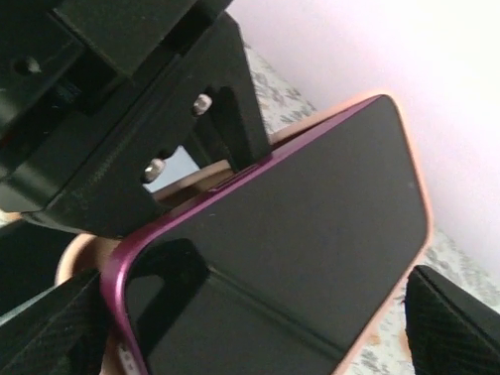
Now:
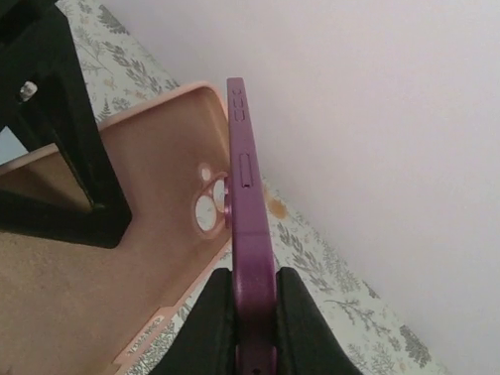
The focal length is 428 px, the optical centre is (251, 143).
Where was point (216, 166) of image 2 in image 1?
hidden
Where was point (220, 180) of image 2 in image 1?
hidden
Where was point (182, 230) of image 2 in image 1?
hidden
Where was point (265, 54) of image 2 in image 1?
[387, 56]
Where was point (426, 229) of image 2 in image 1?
out of view
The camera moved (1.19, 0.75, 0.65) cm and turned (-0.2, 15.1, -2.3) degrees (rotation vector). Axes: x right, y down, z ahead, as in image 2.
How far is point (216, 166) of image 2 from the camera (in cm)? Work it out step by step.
Same point in image 1: hidden, so can't triangulate
Depth ≈ 20.7 cm
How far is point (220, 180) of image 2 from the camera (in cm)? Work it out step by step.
Same point in image 1: hidden, so can't triangulate
Depth ≈ 21.0 cm
